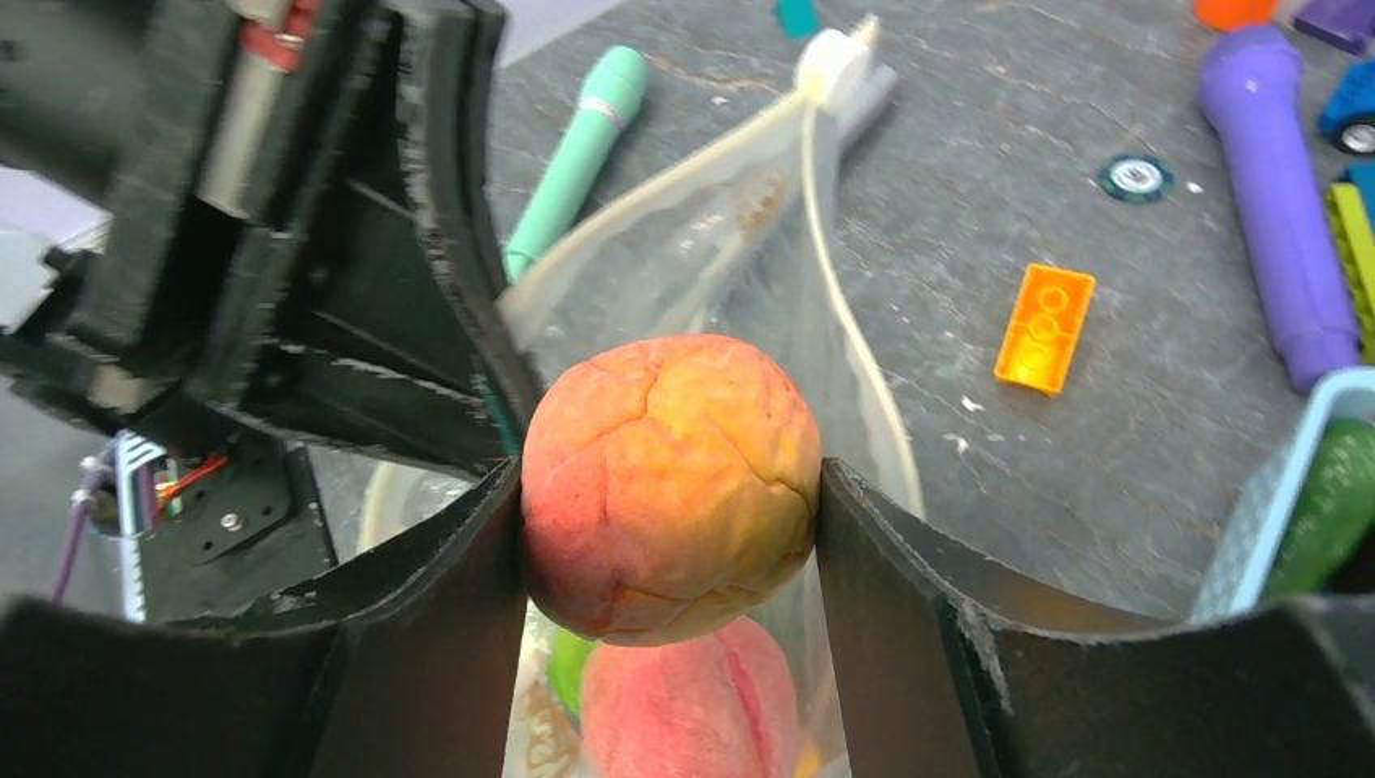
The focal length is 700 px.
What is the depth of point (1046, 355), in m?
0.361
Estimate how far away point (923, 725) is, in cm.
7.6
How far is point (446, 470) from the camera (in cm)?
18.1
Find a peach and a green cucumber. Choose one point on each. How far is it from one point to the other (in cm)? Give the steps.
Peach: pixel (670, 465), depth ≈ 11.7 cm
Green cucumber: pixel (1333, 506), depth ≈ 26.6 cm
Gap in the image plane ≈ 25.3 cm
Depth gap = 26.6 − 11.7 = 14.9 cm
Straight-line distance = √(gap in the image plane² + depth gap²) = √(25.3² + 14.9²) = 29.4 cm
